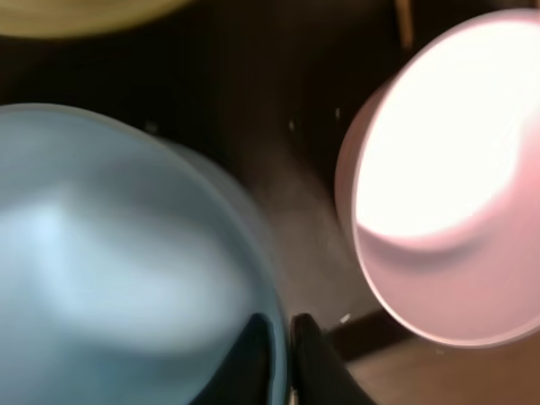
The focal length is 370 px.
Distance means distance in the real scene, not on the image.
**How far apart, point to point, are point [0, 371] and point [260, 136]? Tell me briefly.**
The estimated distance from point [260, 136] to point [0, 371] is 12.3cm.

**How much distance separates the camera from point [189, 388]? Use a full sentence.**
From the look of it, point [189, 388] is 13.2cm from the camera.

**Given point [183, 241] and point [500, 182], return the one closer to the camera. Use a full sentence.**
Looking at point [183, 241] and point [500, 182], what sits nearer the lens is point [183, 241].

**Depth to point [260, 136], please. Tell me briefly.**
The range from the camera to point [260, 136] is 15.1cm.

